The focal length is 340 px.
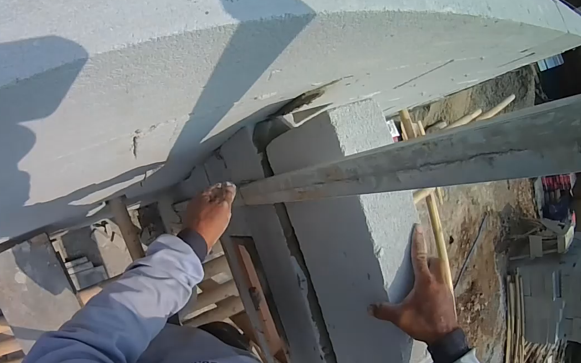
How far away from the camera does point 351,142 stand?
0.426 metres

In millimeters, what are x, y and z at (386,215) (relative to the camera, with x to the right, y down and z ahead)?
(127, 43, 439)

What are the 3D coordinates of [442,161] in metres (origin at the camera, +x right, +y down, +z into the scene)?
(0.108, -0.015, 0.224)

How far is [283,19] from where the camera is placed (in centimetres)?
20.9

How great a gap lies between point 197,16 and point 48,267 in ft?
3.494

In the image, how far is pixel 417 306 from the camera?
39.2 cm

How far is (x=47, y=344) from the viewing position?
0.223 m

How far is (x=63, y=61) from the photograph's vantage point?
14.4 centimetres

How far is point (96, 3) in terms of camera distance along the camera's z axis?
0.504ft

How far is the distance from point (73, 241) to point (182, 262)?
235.9 centimetres

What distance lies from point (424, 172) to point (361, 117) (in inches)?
8.37

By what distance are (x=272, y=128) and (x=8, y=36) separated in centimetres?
50.1

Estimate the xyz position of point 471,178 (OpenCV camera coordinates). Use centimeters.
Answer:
(12.2, -0.4, 20.6)

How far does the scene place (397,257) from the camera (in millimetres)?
441

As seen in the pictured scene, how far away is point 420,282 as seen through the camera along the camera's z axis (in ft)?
1.370

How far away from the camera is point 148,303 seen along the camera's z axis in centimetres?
33.0
